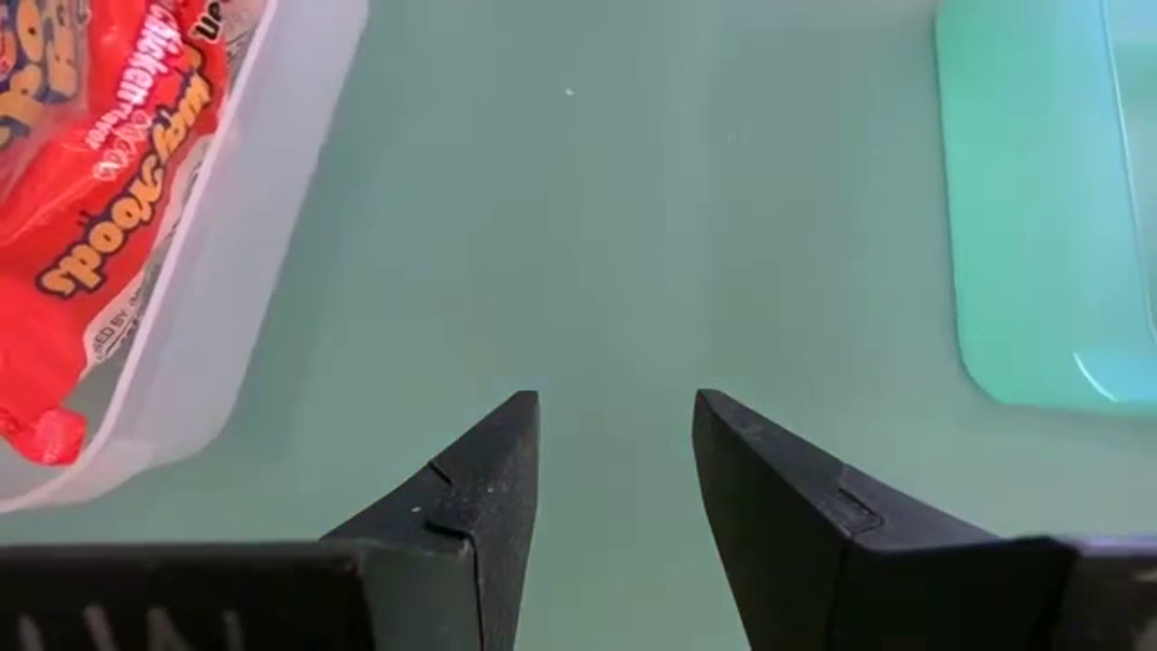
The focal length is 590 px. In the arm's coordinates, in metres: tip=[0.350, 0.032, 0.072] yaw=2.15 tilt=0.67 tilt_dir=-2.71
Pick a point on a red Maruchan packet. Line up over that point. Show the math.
Red Maruchan packet: at (85, 288)
Where the gripper would land: (581, 460)
Offset right in the image ~ -0.103 m
Offset up in the image ~ 0.025 m
Image right, in the arm's axes = (cos(yaw), sin(yaw)) = (cos(2.15), sin(2.15)) = (-0.547, 0.837)
Image up, in the arm's axes = (-sin(yaw), cos(yaw)) = (-0.837, -0.547)
Move = offset right * image right + offset up * image up = -0.103 * (-0.547, 0.837) + 0.025 * (-0.837, -0.547) = (0.035, -0.100) m
New position = tip + move = (0.350, 0.032) + (0.035, -0.100) = (0.385, -0.068) m
Distance to move = sqrt(0.035**2 + (-0.100)**2) = 0.106 m
Lined up before moving (within 0.02 m)? 0.106 >= 0.02, so no
